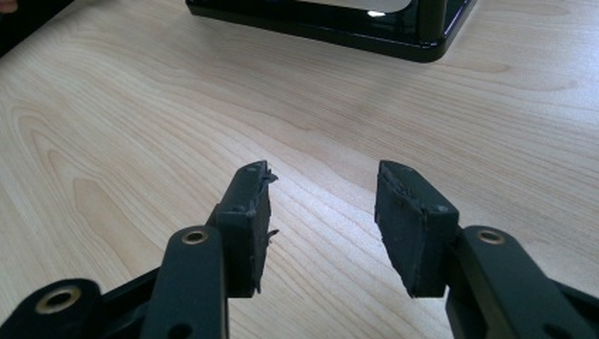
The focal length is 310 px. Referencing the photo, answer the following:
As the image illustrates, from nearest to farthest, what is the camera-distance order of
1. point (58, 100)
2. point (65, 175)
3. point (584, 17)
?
point (584, 17) → point (65, 175) → point (58, 100)

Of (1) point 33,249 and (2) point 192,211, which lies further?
(1) point 33,249

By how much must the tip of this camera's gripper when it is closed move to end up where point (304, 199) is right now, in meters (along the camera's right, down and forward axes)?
(-0.005, 0.009, 0.066)

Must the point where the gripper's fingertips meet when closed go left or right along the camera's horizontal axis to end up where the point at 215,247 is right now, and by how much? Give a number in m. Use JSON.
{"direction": "left", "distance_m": 0.027}

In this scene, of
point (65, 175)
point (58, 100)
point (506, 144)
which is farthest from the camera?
point (58, 100)

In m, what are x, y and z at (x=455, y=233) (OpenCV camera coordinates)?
(0.038, 0.015, 0.073)

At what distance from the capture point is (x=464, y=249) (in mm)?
68

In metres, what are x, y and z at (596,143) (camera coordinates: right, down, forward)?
(0.147, -0.013, 0.150)

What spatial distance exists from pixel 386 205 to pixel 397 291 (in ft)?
0.217

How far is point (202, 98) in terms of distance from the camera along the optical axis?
0.824 ft

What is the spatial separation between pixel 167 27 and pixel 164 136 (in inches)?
6.19

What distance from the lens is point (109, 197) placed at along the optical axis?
0.224 meters

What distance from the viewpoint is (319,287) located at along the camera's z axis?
0.499ft

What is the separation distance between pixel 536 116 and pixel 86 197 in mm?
301

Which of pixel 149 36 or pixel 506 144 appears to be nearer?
pixel 506 144

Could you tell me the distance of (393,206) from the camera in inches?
3.56

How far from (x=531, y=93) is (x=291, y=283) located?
170 millimetres

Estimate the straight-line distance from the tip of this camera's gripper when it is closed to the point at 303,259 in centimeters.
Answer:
6.3

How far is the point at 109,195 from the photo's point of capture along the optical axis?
0.225 metres

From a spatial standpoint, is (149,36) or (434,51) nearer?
(434,51)

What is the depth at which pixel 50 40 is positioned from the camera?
0.397 metres

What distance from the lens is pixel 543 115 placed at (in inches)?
6.46

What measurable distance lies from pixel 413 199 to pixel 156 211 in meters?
0.179

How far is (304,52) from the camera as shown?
0.801 ft

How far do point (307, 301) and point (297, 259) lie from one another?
0.071 feet

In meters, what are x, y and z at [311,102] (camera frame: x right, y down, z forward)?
(0.009, -0.048, 0.215)

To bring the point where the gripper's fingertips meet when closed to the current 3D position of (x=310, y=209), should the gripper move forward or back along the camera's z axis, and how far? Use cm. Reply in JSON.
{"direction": "forward", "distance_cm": 6.2}
